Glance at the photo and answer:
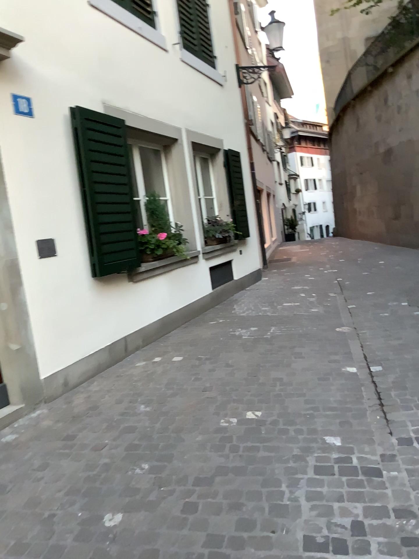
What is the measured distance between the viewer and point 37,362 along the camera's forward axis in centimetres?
358

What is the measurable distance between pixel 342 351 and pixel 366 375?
0.62m

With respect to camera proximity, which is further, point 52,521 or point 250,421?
point 250,421

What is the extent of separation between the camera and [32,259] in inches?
143

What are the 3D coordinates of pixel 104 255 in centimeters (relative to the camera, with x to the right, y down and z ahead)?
(-100, -17, 448)

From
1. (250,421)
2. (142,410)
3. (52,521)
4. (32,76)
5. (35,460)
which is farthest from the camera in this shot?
(32,76)

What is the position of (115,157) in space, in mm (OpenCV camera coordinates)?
(-929, -1161, 4645)

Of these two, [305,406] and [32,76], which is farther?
[32,76]

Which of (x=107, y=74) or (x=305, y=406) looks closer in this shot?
(x=305, y=406)

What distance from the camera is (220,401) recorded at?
3348 mm

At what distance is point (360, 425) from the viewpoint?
111 inches

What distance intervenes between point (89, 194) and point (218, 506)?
9.78 feet

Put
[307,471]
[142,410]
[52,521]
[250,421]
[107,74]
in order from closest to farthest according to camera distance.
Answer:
1. [52,521]
2. [307,471]
3. [250,421]
4. [142,410]
5. [107,74]

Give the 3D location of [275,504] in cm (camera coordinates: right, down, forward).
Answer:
(31, 108, 216)

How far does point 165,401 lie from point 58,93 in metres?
2.77

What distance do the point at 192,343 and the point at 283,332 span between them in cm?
98

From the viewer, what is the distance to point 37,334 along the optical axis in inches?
142

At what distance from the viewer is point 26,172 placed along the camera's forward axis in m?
3.61

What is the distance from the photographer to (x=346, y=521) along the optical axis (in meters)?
2.00

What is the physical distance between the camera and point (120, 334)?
472 cm

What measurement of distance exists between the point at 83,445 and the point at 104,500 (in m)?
0.62

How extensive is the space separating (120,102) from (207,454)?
3.80 meters

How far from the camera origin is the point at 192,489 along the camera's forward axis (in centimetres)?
233
